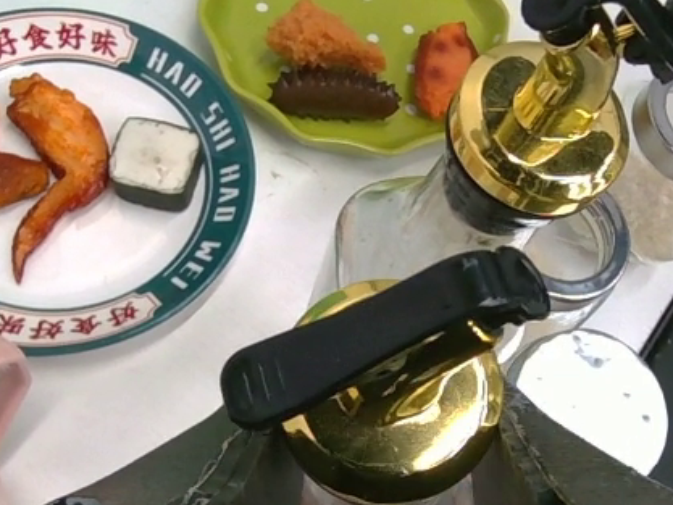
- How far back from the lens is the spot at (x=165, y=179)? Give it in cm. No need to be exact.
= 37
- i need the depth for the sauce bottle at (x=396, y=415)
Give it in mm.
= 102
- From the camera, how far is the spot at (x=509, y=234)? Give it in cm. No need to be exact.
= 15
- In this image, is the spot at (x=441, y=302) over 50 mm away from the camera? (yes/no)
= Yes
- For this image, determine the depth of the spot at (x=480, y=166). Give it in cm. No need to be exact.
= 13
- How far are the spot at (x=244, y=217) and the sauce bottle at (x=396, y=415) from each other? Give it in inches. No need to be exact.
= 11
